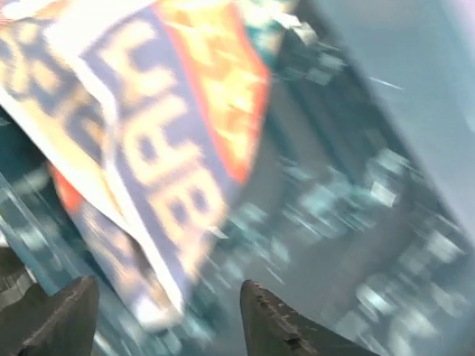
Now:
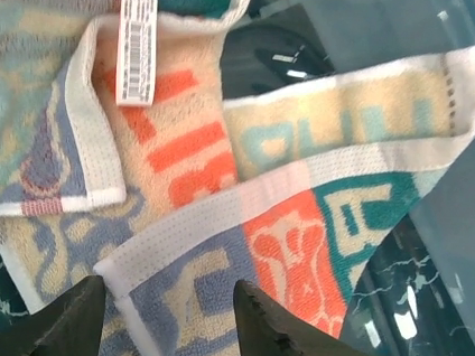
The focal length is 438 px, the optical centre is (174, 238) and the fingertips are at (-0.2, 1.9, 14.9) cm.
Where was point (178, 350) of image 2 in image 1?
[128, 104]
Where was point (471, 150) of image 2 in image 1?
out of view
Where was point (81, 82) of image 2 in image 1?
out of view
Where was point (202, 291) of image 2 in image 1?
[136, 57]
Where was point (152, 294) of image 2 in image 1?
[98, 57]
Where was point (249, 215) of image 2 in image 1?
out of view
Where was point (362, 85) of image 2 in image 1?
out of view
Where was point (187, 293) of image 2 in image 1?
[124, 58]
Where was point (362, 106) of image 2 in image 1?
out of view
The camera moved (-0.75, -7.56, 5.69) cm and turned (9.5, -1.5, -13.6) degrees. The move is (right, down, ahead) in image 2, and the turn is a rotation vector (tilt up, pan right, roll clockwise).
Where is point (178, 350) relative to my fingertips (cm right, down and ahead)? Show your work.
Same point in image 1: (128, 104)
Lens distortion: small
With the camera's turn undone = (128, 104) rotated by (-9.5, 1.5, 13.6) degrees = (164, 174)
Disparity in y = 174 - 350 = -176 px
Pixels from centre = 174 - 238 = -64 px
Depth = (focal length × move down - pixels from centre × move ahead) / disparity = (438 × (-7.56) - (-64) × 5.69) / (-176) = (-3311.28 - (-364.16)) / (-176) = -2947.12 / (-176) = 16.7 cm
Right of the camera = (x - centre x) × depth / focal length = (178 - 174) × 16.7 / 438 = 0.2 cm
Down from the camera = (y - centre y) × depth / focal length = (350 - 238) × 16.7 / 438 = 4.3 cm
Offset = (right, down, depth) - fingertips = (0.2, 4.3, 16.7) - (-0.2, 1.9, 14.9) = (0.4, 2.4, 1.8) cm
Is that point where the fingertips would close? no
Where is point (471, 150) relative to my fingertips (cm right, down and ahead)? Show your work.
Same point in image 1: out of view, so can't triangulate
Depth ≈ 20.8 cm
Right of the camera ≈ 14.3 cm
Down from the camera ≈ -4.2 cm
Offset = (right, down, depth) - fingertips = (14.3, -4.2, 20.8) - (-0.2, 1.9, 14.9) = (14.5, -6.1, 5.9) cm
Is that point where the fingertips would close? no
